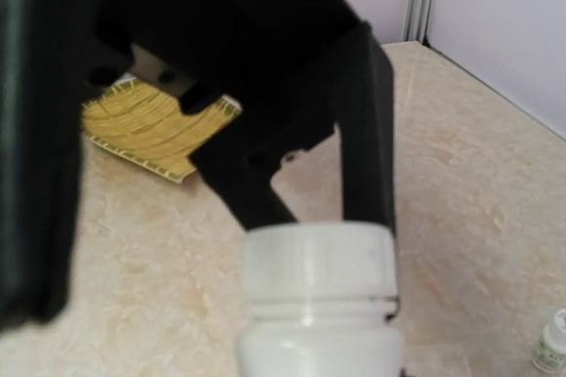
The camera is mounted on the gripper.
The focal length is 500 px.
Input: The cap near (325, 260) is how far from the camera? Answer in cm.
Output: About 8cm.
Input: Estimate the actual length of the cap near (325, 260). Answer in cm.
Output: Somewhere around 3cm.
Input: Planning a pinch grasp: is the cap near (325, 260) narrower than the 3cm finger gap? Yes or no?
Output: Yes
